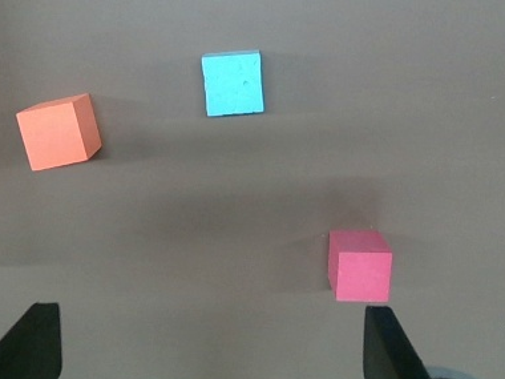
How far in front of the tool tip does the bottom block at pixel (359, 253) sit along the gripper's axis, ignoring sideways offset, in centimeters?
about 38.3 centimeters
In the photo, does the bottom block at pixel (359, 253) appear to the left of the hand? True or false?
false
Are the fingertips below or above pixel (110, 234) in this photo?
below
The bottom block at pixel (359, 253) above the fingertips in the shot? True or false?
true
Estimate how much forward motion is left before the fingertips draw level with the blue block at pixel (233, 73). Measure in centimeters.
about 35.7 centimeters
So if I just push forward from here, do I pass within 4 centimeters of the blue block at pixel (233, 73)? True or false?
false
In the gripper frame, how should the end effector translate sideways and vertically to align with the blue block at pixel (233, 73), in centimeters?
left by 0.4 centimeters / up by 8.0 centimeters
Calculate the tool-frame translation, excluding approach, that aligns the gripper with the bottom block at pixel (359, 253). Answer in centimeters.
right by 13.1 centimeters / down by 11.2 centimeters
